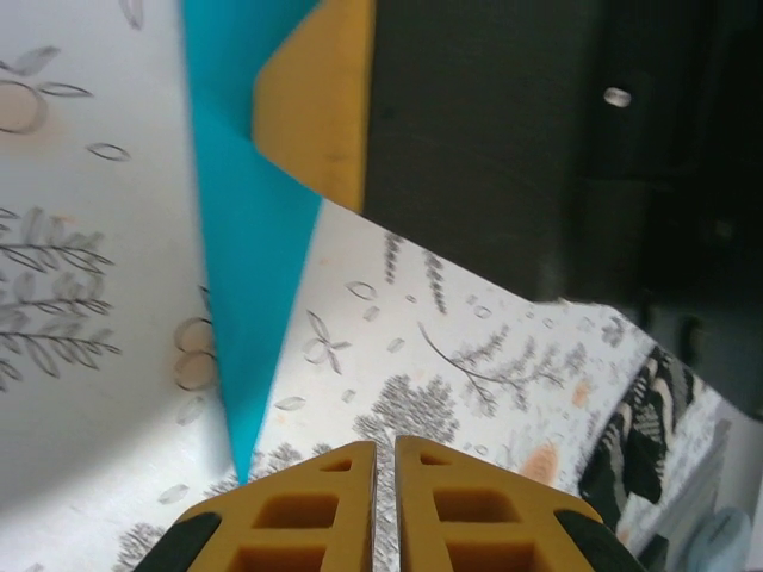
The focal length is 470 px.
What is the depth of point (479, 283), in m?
0.17
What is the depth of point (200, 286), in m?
0.10
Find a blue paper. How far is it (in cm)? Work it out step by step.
Position in the image: (258, 213)
Opposite edges: (204, 241), (309, 238)
Size in the image = √((309 − 204)² + (241 − 238)²) = 105 px
True size ≈ 2.5 cm
Distance from the camera = focal length × true size / size in the image = 470 × 2.5 / 105 = 11.2 cm
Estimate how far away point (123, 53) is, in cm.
8.3
